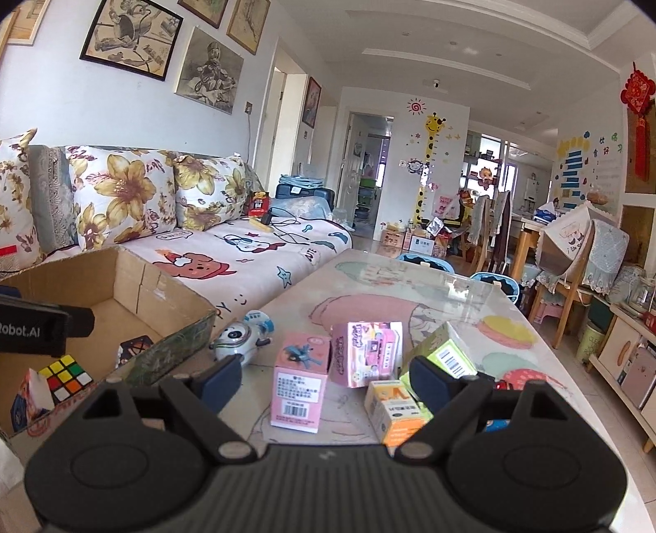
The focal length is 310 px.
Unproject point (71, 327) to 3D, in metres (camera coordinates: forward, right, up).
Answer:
(0.106, -0.121, -0.026)

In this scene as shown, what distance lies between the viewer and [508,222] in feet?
5.87

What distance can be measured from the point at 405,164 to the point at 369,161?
1.08 meters

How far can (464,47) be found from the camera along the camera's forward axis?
1.99 metres

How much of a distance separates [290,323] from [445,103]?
4.12m

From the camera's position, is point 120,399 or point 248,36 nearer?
point 120,399

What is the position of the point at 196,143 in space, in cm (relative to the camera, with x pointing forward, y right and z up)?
(148.6, -71.4, 68.3)

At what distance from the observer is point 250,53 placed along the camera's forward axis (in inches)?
64.94

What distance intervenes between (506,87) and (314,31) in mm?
2006

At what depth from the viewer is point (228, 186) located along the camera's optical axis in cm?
135.8

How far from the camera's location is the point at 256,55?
1712mm

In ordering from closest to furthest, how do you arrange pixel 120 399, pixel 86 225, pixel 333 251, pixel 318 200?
1. pixel 120 399
2. pixel 86 225
3. pixel 333 251
4. pixel 318 200

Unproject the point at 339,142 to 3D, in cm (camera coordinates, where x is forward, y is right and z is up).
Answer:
(392.3, 15.2, 167.5)

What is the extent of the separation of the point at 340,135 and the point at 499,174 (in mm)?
2485

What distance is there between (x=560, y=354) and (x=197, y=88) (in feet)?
8.18

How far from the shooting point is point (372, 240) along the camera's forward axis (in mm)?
4190

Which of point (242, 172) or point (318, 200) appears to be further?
point (318, 200)

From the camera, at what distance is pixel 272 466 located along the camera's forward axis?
0.157 ft

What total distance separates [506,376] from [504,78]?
3.16 metres

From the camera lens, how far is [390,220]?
158.79 inches

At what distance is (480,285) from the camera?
86.4 centimetres

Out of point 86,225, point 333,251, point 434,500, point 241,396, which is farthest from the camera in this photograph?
point 333,251

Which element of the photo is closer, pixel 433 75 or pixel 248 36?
pixel 248 36
